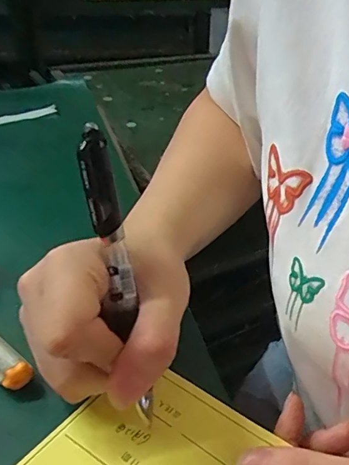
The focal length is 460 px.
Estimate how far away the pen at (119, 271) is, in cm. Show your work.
Opposite edges: (96, 124), (138, 408)
Actual size parallel to the image plane: about 13.5 cm
Apparent size = sqrt((138 - 96)^2 + (408 - 124)^2) = 287 px
Depth = focal length * actual size / apparent size = 460 * 13.5 / 287 = 21.6 cm
